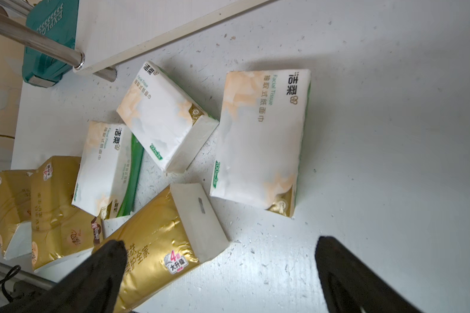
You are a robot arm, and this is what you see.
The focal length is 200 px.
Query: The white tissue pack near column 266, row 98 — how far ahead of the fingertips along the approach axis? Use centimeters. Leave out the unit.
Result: 14.2
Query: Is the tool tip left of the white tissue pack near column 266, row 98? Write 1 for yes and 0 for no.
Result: 1
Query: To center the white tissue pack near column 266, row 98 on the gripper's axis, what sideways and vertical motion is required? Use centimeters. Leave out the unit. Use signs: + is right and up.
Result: (5.2, 3.0)
